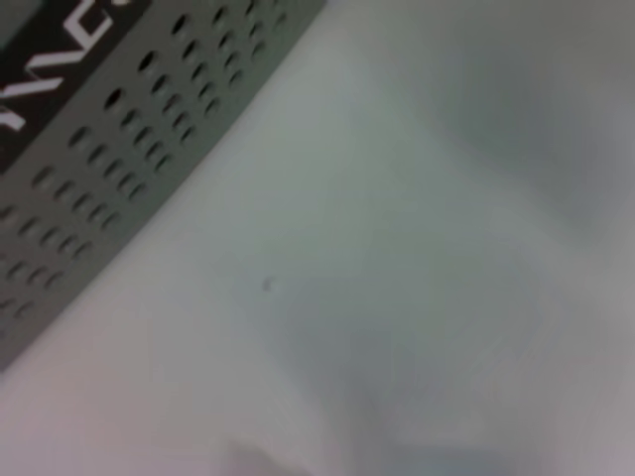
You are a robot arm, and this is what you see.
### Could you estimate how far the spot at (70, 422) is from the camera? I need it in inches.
7.3 inches.

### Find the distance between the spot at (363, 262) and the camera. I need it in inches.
7.7 inches.

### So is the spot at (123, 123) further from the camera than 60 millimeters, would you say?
Yes.

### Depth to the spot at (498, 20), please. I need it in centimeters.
20.8 centimeters.

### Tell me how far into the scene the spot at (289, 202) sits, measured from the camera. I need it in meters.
0.198 meters.

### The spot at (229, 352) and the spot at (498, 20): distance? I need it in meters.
0.143 meters.

